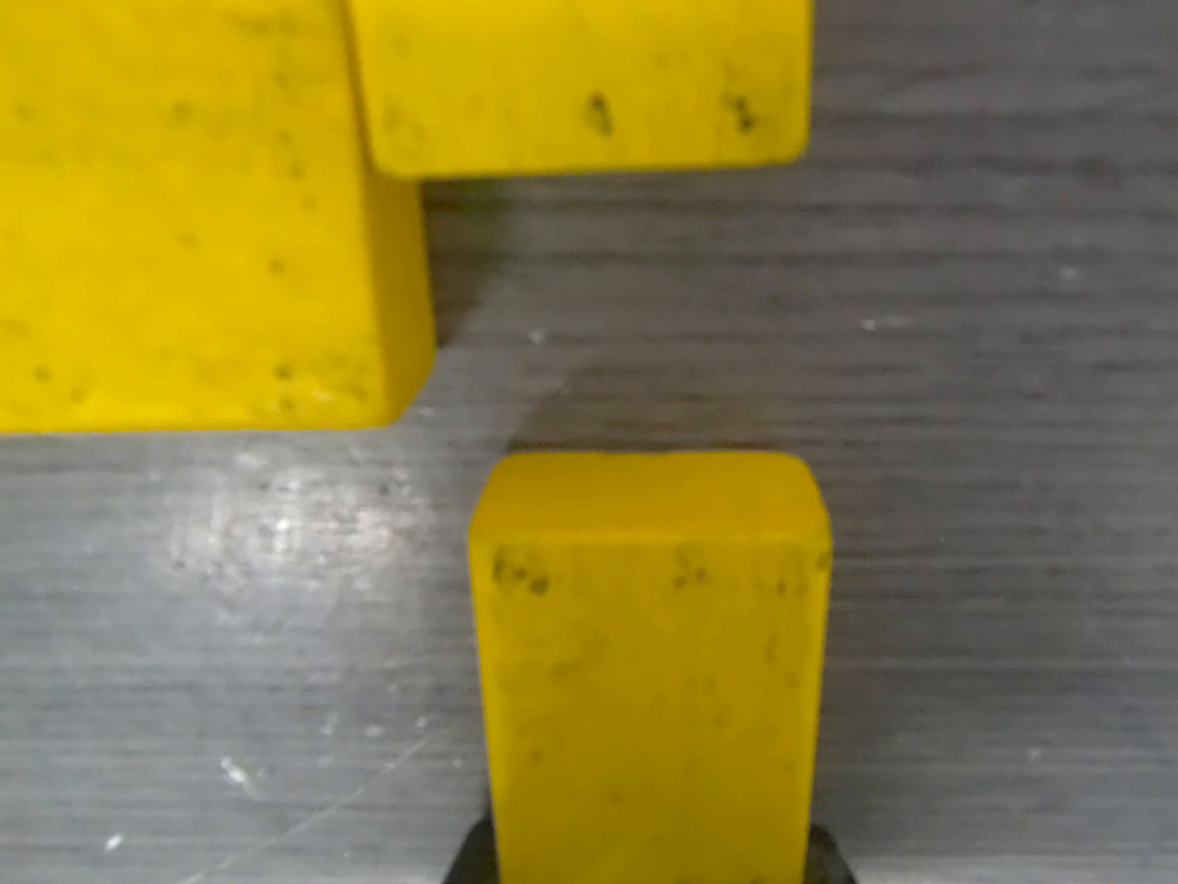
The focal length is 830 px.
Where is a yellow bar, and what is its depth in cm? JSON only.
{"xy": [645, 564], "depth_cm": 6.5}
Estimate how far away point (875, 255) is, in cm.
7.1
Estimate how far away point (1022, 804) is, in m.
0.093
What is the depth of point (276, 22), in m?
0.052
